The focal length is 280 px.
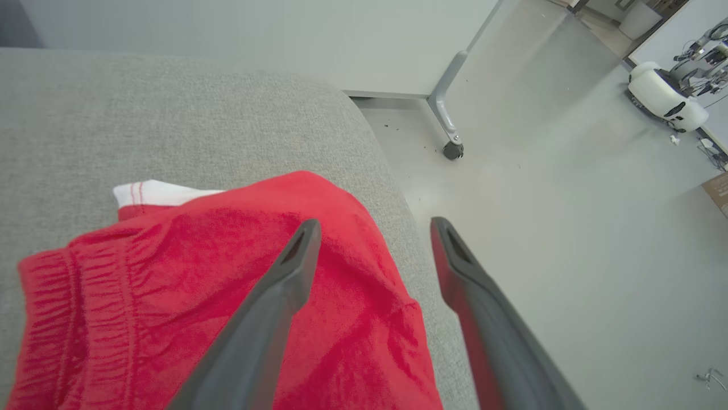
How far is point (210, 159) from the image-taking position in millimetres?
204

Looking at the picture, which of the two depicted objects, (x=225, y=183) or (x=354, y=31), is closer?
(x=225, y=183)

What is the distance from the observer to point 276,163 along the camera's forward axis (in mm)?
223

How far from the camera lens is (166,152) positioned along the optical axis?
19.4 centimetres

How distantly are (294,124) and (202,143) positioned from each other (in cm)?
7.8

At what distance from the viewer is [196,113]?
21.9 centimetres

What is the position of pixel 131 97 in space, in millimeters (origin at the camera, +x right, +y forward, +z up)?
(-176, 207, 81)

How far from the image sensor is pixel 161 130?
20.2cm

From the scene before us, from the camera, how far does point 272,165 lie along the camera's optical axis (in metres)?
0.22

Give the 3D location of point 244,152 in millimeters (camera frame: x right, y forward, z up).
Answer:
(-92, 216, 39)

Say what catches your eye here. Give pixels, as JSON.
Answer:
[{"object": "floor", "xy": [569, 228]}]

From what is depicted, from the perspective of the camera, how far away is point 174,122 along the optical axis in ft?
0.69

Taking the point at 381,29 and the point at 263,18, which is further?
the point at 381,29

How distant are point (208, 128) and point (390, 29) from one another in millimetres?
581

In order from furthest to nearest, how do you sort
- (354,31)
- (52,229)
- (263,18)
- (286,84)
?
1. (354,31)
2. (263,18)
3. (286,84)
4. (52,229)

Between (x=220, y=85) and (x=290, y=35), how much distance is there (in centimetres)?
40.7

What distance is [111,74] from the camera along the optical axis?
21.3 centimetres

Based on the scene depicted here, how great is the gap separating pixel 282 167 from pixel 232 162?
3.6 cm
